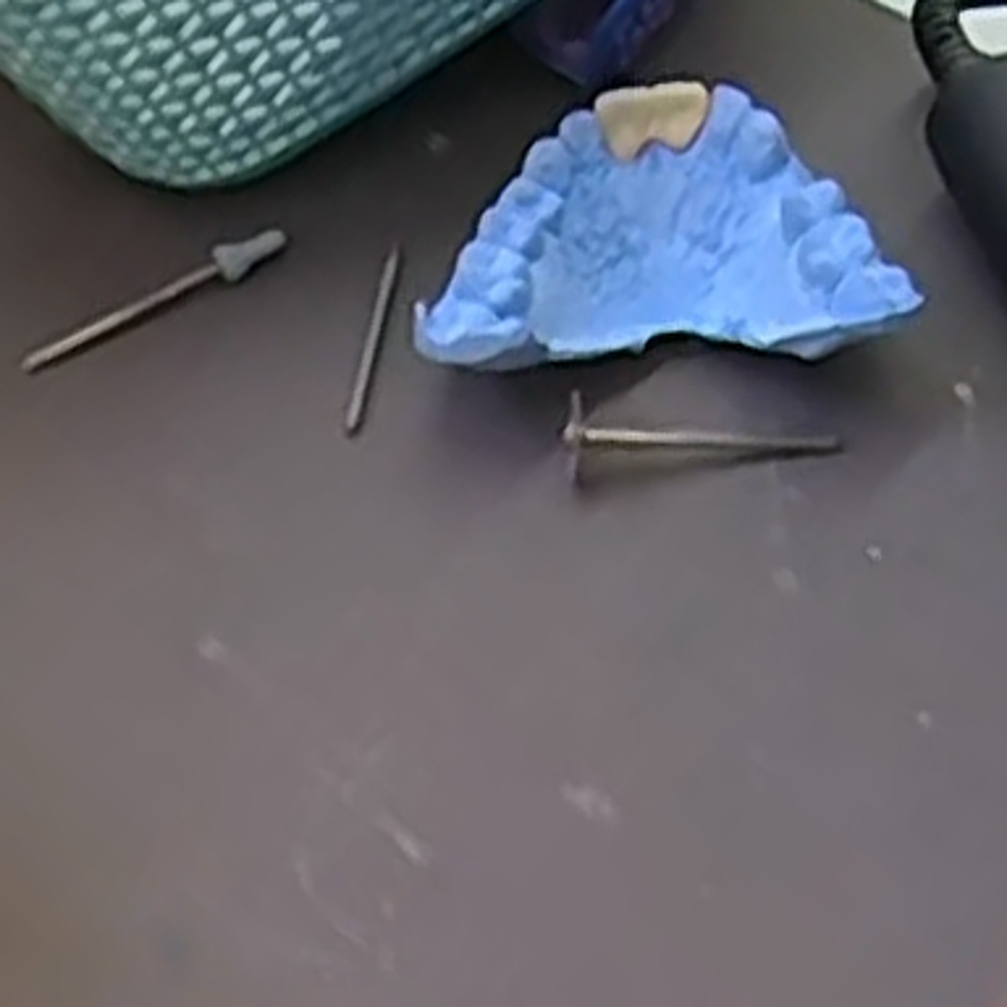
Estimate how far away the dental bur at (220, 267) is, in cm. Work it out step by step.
Endpoints: (24, 355), (288, 238)
Real size ≈ 5.0 cm
Size in pixels = √((288 - 24)² + (355 - 238)²) = 289 px
Focal length ≈ 1690 px
Depth = focal length × real size / size in pixels = 1690 × 5.0 / 289 = 29.2 cm
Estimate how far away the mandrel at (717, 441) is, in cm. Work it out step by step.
Endpoints: (569, 400), (839, 450)
Real size ≈ 4.4 cm
Size in pixels = √((839 - 569)² + (450 - 400)²) = 275 px
Depth = focal length × real size / size in pixels = 1690 × 4.4 / 275 = 27.0 cm
